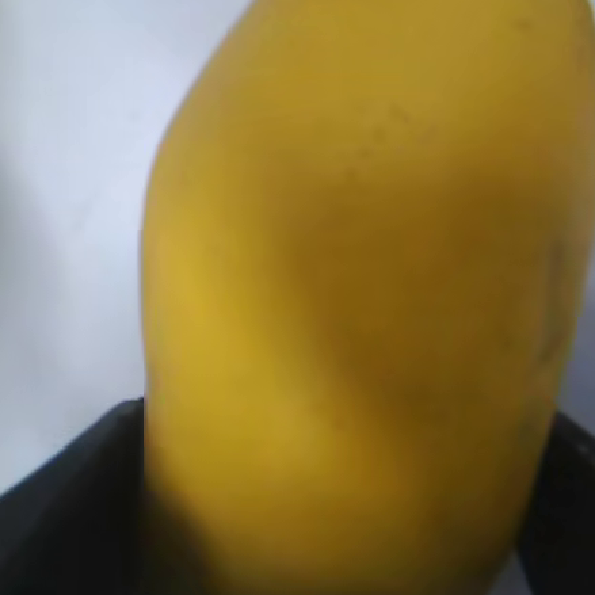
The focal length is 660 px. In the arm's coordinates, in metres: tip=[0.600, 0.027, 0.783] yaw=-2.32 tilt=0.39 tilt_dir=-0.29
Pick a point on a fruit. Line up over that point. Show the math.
Fruit: at (344, 514)
Where the gripper would land: (332, 468)
Gap right in the image ~ 0.008 m
Gap up in the image ~ 0.010 m, after correcting for the viewing angle (in raw pixels, the point is below the landing spot)
Image right, in the arm's axes = (cos(yaw), sin(yaw)) = (cos(-2.32), sin(-2.32)) = (-0.681, -0.732)
Image up, in the arm's axes = (-sin(yaw), cos(yaw)) = (0.732, -0.681)
Move = gap right * image right + gap up * image up = 0.008 * (-0.681, -0.732) + 0.010 * (0.732, -0.681) = (0.002, -0.013) m
New position = tip + move = (0.600, 0.027) + (0.002, -0.013) = (0.602, 0.014) m
Length of the move = sqrt(0.002**2 + (-0.013)**2) = 0.013 m
Lined up before the move (within 0.02 m)? 0.013 < 0.02, so yes
